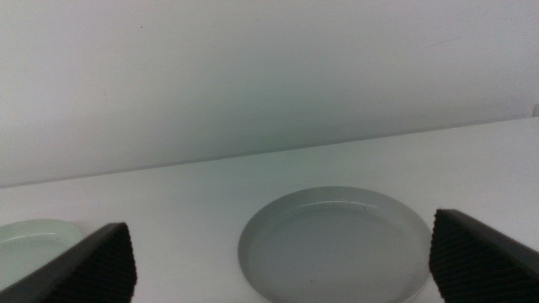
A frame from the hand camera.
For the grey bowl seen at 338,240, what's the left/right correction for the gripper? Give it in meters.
right: 0.068 m

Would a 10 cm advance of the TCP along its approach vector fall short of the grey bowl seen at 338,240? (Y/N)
Y

